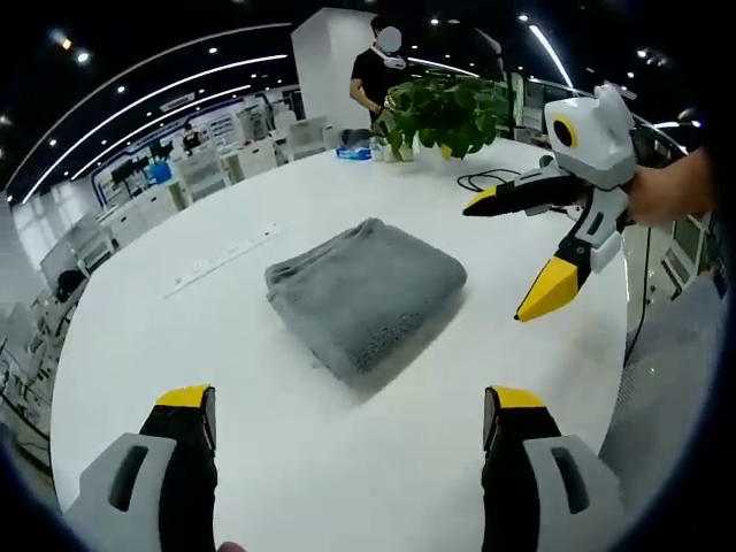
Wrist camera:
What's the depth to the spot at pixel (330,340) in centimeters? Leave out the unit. 19.8
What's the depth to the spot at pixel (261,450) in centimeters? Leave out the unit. 16.1
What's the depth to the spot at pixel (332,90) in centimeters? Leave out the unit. 246.2
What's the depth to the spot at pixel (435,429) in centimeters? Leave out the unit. 16.6
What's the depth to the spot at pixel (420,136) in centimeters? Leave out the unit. 54.1
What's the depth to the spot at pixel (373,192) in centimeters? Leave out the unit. 54.5
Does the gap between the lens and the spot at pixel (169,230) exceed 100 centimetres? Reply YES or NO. NO
